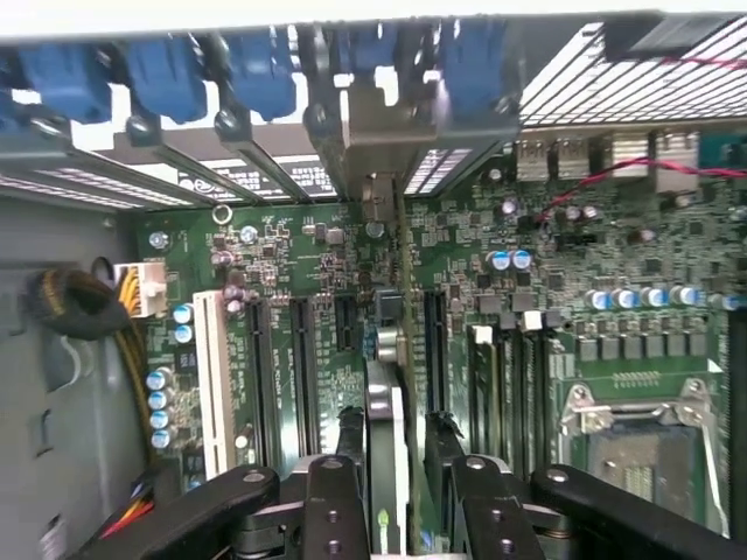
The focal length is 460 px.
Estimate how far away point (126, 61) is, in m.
0.091
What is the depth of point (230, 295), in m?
0.203
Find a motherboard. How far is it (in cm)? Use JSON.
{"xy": [569, 331], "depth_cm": 21.5}
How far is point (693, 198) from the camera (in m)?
0.213
